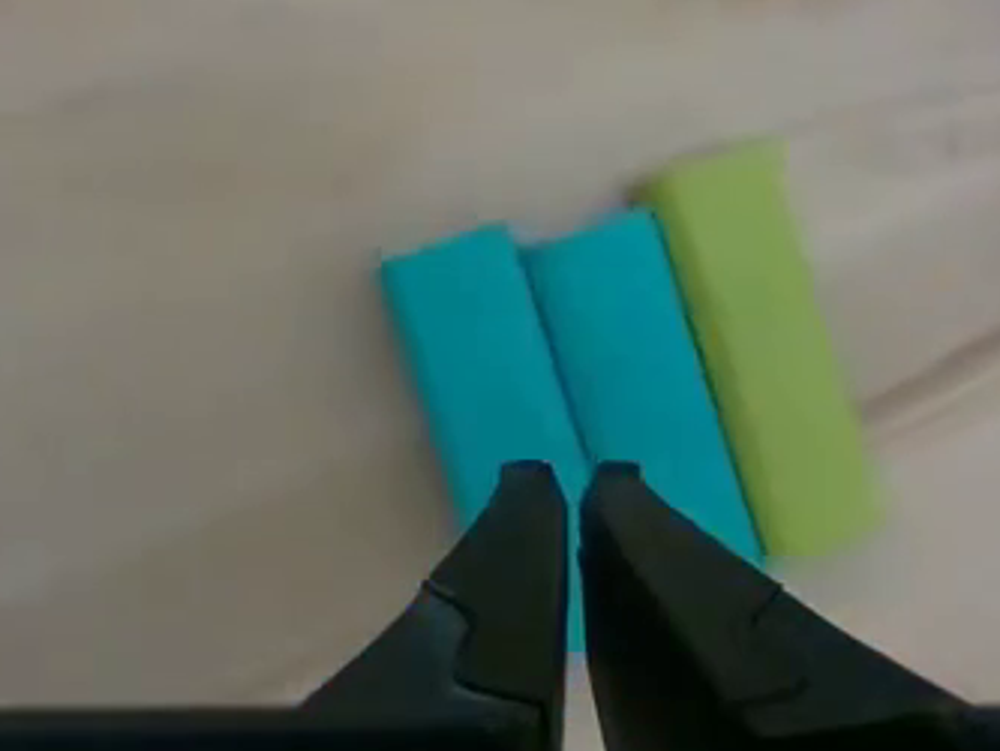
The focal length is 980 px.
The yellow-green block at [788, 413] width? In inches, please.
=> 0.9 inches or so.
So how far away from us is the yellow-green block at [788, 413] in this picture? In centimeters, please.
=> It's roughly 17.8 centimeters from the lens.
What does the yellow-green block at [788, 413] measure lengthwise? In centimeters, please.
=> 7.5 centimeters end to end.
